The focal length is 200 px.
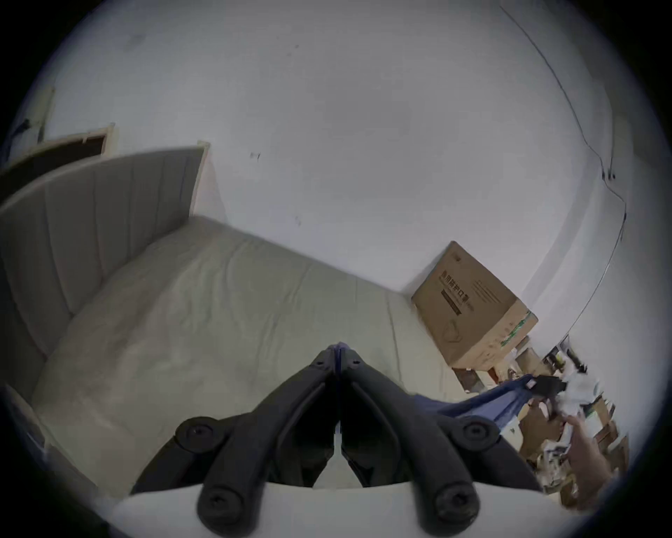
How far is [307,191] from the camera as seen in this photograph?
3.114ft

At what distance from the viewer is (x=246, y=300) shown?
631 mm

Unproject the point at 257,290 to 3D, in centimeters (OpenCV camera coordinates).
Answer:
(-29.2, 7.8, 69.7)

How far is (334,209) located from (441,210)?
644mm

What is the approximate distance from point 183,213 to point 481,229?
182.0 centimetres

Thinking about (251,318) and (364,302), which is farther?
(364,302)

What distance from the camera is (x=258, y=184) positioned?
90.2 centimetres

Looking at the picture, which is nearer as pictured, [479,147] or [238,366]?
[238,366]

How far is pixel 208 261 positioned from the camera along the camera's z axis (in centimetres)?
67.8

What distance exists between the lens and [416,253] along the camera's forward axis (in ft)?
3.940

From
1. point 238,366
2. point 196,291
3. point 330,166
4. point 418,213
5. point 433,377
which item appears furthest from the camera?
point 418,213

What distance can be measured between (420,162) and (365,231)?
49.7 cm

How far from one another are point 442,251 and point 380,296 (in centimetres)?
53.0

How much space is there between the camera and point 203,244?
743 millimetres

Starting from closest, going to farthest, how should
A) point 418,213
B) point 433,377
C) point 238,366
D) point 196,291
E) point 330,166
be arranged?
point 238,366 < point 196,291 < point 433,377 < point 330,166 < point 418,213

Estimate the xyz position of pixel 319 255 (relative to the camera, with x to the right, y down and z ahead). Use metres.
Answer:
(-0.099, -0.085, 1.142)

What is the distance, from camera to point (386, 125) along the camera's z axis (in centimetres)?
79.5

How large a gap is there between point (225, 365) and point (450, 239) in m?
1.349

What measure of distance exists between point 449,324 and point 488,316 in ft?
0.828

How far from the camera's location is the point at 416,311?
3.968 feet

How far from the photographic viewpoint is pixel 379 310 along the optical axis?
3.320 ft

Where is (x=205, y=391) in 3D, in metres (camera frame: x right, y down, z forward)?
(-0.299, 0.278, 0.333)

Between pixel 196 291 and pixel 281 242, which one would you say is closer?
pixel 196 291
